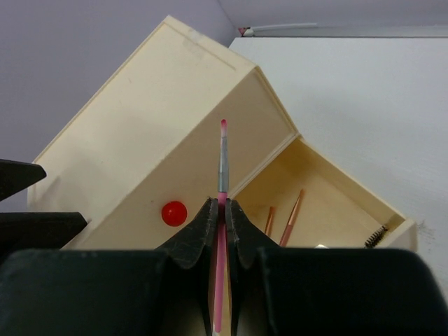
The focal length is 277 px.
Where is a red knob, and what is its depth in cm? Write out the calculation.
Position in the image: (174, 212)
Edge pixels: (161, 214), (187, 214)
Size in the image = 187 − 161 = 26 px
Real size ≈ 1.9 cm
Distance = focal length × real size / size in the image = 277 × 1.9 / 26 = 20.2 cm
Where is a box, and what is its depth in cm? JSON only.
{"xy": [141, 140], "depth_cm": 20.5}
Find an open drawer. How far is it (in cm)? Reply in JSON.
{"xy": [336, 193], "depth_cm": 26.5}
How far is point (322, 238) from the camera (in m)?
0.255
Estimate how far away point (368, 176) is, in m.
0.334
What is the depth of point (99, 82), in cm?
51.4
